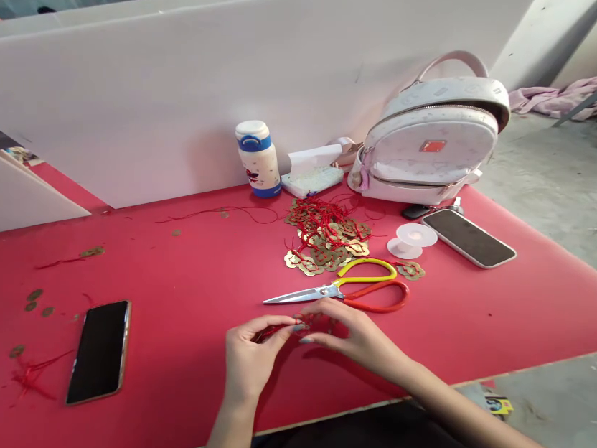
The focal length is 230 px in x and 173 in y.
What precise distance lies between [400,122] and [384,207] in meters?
0.228

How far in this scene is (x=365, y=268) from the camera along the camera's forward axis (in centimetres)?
42.2

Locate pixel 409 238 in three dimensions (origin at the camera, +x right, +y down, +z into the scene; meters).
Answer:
(0.183, 0.032, 0.402)

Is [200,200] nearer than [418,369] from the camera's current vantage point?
No

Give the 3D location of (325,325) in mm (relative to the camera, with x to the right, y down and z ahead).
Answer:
(37, 195, 337)

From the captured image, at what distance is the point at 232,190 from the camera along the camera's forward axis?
1.916ft

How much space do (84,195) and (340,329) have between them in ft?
2.585

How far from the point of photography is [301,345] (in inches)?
13.55

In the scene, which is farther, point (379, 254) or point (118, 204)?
point (118, 204)

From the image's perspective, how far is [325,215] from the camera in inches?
18.80

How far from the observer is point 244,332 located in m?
0.274

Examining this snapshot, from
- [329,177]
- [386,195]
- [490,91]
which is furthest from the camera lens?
[329,177]

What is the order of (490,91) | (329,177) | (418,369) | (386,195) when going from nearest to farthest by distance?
(418,369) < (490,91) < (386,195) < (329,177)

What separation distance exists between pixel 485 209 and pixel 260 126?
51.8 centimetres

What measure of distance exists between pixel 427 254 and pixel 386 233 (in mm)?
82

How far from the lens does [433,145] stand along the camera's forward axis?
381mm

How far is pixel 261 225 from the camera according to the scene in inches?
19.76

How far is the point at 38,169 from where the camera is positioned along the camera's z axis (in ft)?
2.385

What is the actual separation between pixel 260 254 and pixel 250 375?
0.245m

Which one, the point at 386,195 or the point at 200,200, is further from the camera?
the point at 200,200

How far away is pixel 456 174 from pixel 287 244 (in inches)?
13.50

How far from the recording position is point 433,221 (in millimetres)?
2670

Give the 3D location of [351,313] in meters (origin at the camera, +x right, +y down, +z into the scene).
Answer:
(0.064, 0.147, 0.294)
